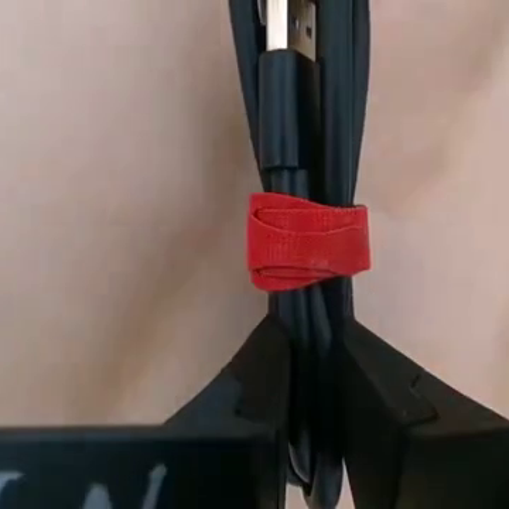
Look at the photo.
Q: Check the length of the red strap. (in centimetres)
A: close to 2.4 centimeters
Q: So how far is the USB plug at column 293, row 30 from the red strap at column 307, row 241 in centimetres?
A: That's roughly 4.1 centimeters.
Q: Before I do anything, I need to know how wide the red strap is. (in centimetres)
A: 1.6 centimeters, roughly.
